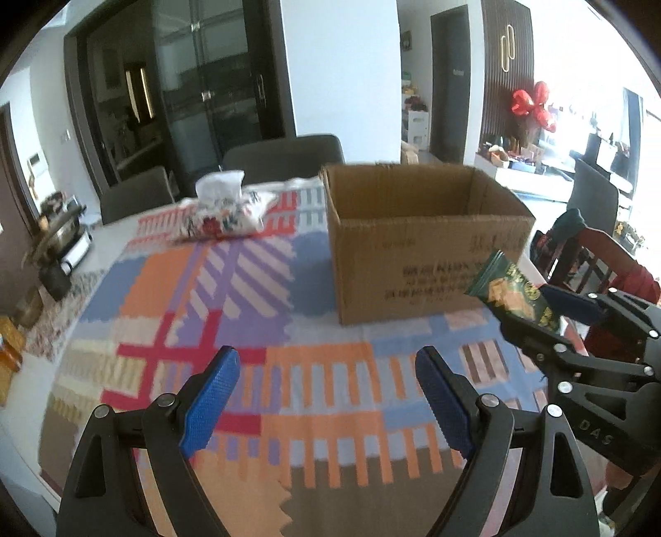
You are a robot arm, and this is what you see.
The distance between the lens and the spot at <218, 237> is 48 centimetres.
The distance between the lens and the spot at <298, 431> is 22 centimetres.
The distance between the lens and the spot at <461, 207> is 35 centimetres.
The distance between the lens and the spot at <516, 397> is 21 centimetres.
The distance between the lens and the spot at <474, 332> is 28 centimetres.
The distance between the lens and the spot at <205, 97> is 106 centimetres.
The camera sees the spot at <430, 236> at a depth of 21 centimetres.
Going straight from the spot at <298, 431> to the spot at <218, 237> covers 40 centimetres.
